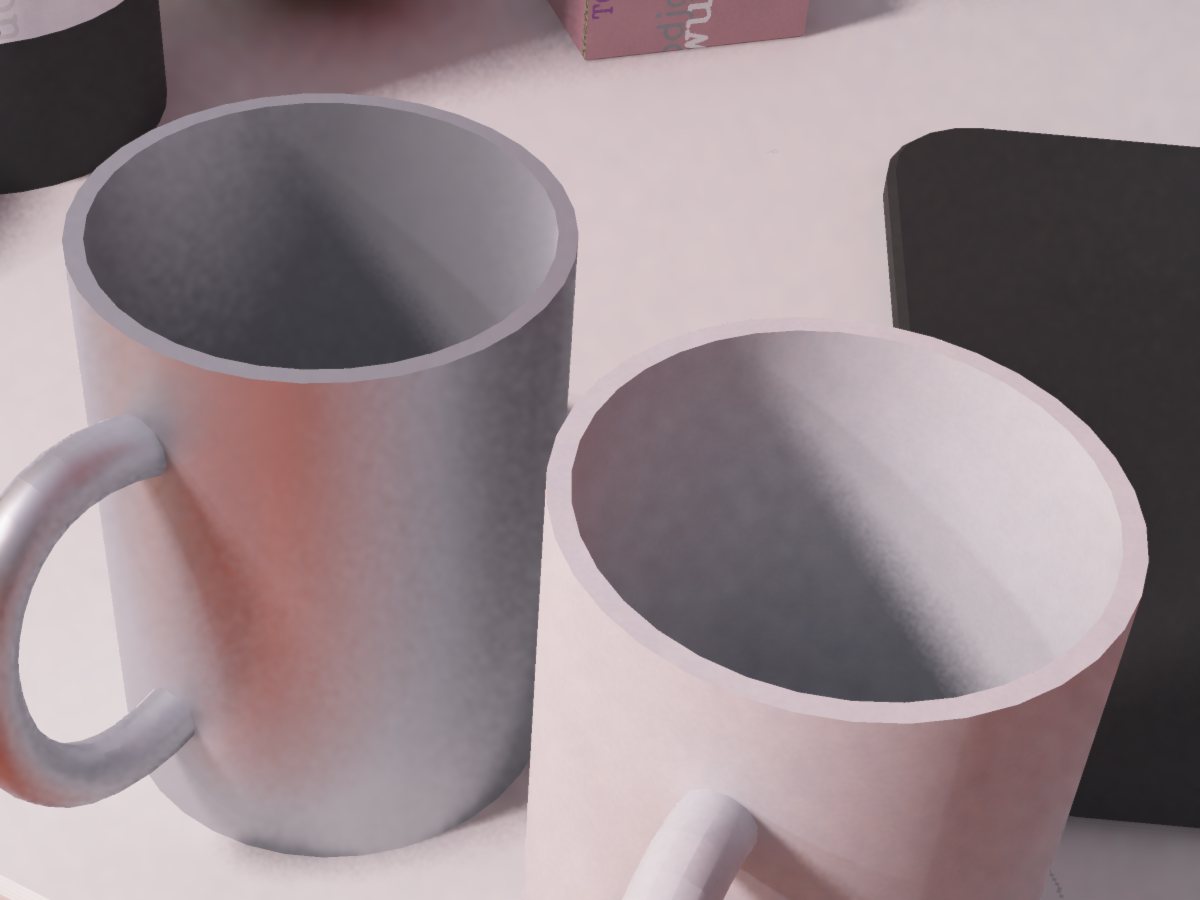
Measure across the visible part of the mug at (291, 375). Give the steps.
Real size ≈ 12.5 cm
Opposite edges: (242, 842), (322, 94)
Size in pixels = √((322 - 242)² + (842 - 94)²) = 752 px
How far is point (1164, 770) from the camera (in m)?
0.34
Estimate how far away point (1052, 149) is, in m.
0.50
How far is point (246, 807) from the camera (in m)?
0.33
